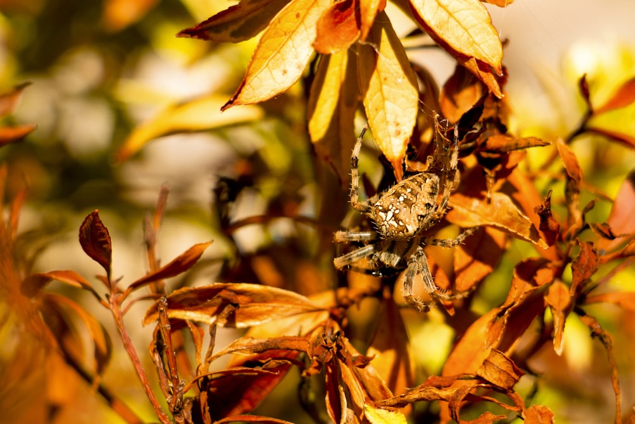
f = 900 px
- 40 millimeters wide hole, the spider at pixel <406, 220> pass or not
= yes
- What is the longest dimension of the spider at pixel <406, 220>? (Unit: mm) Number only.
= 34
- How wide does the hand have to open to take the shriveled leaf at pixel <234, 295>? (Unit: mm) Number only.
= 7
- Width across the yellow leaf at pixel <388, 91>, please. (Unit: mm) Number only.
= 9
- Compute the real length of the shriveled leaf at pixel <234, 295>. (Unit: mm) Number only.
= 29
